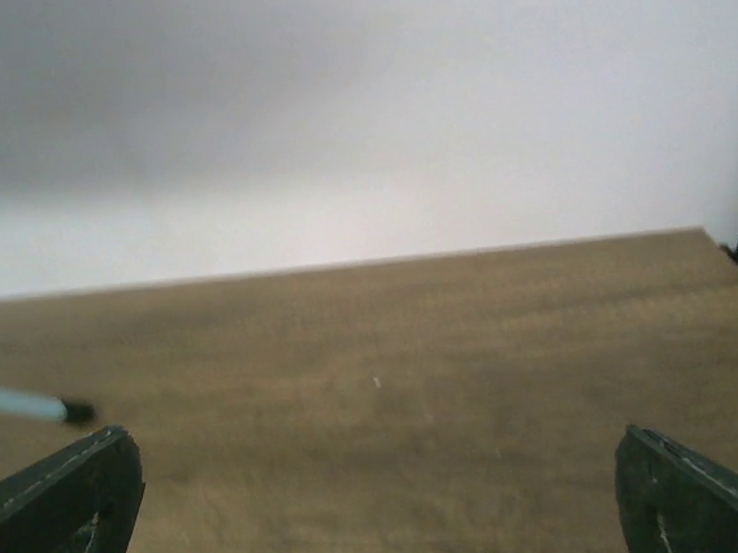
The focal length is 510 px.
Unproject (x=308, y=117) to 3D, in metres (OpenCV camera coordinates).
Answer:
(-0.053, -0.139, 0.442)

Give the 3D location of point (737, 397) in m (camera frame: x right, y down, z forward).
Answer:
(0.235, 0.078, 0.319)

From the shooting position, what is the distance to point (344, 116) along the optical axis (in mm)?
439

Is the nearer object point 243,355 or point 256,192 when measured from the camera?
point 243,355

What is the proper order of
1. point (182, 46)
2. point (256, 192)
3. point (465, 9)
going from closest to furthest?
point (465, 9) → point (182, 46) → point (256, 192)

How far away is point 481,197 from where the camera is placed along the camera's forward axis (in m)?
0.474

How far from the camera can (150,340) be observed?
18.63 inches

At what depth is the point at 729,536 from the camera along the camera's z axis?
0.065m

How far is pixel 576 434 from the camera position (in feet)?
1.041

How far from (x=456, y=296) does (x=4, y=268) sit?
1.644ft

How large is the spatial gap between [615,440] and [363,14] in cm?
35.3

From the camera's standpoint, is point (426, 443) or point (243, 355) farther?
point (243, 355)

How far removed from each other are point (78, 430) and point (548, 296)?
0.395 meters

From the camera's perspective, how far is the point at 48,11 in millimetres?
408

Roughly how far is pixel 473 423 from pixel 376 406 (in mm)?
70

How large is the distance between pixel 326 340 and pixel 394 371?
7.2cm

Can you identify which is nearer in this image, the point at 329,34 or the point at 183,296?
the point at 329,34

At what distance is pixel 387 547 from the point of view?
280 millimetres

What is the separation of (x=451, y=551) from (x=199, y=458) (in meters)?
0.182

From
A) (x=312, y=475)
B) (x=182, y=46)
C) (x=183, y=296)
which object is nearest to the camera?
(x=312, y=475)

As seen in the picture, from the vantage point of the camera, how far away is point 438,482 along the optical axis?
30.6 centimetres

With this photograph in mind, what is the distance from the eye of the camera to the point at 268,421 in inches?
14.51

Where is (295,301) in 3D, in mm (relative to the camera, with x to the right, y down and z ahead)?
(-70, 24, 486)
